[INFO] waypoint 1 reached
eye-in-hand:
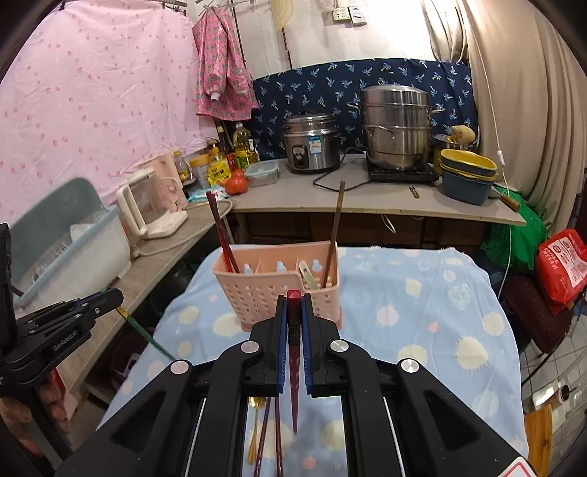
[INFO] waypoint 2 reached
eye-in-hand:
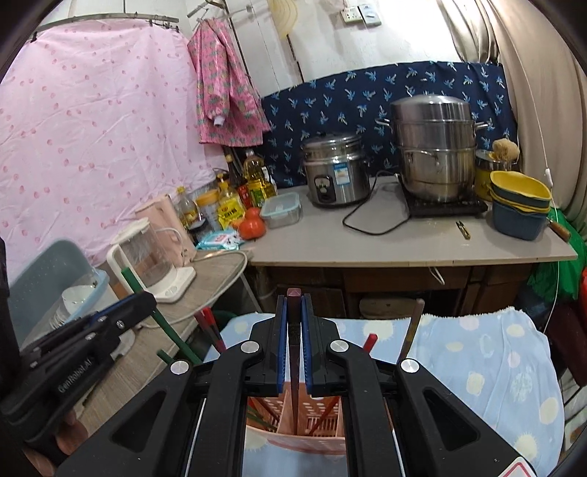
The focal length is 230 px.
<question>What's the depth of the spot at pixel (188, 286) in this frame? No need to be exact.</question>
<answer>597 mm</answer>
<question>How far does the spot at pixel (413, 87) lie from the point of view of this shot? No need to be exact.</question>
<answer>675 mm</answer>
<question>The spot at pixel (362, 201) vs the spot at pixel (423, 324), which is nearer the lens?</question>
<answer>The spot at pixel (423, 324)</answer>
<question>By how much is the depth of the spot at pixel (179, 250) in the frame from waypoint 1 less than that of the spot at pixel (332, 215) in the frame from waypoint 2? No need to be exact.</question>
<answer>234 mm</answer>
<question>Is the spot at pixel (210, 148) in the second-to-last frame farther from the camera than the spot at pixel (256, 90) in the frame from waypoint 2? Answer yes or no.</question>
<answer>Yes</answer>
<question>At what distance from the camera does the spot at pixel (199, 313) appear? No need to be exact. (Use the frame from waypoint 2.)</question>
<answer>207 mm</answer>
